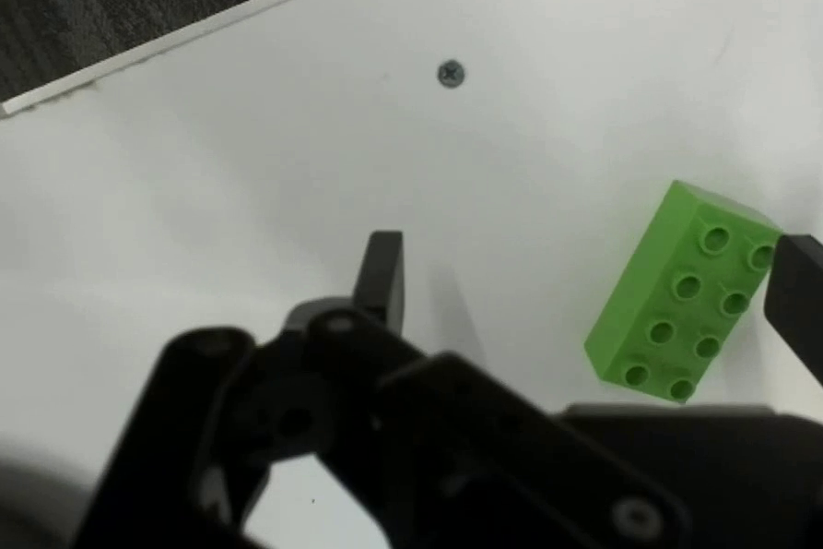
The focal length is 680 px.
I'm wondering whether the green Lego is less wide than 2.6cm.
No
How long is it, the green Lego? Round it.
7cm
